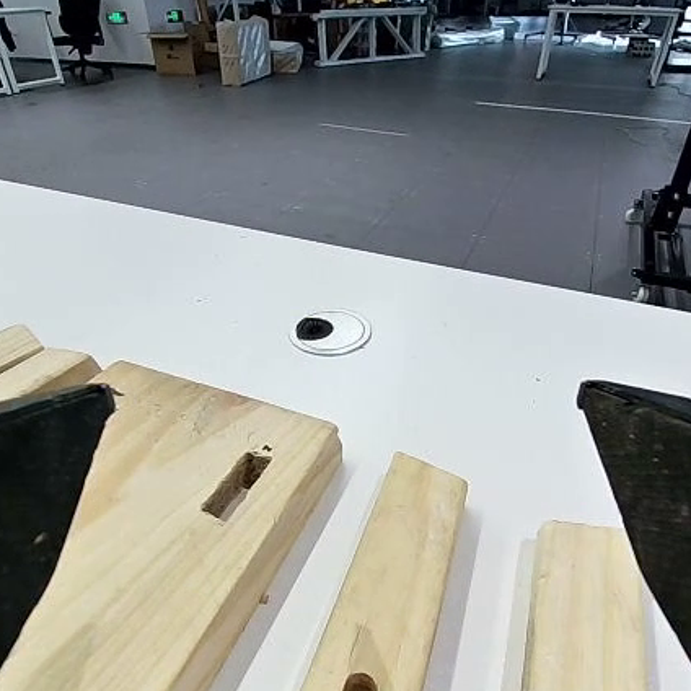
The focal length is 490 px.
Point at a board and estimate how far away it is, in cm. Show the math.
Position in the image: (360, 688)
Edges: (341, 593), (435, 630)
Apparent size = √((435 − 341)² + (630 − 593)²) = 101 px
Real size ≈ 3.3 cm
Depth = focal length × real size ÷ apparent size = 490 × 3.3 ÷ 101 = 16.0 cm
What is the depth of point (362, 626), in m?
0.166
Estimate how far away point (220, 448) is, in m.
0.226
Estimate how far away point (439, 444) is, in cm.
26.2
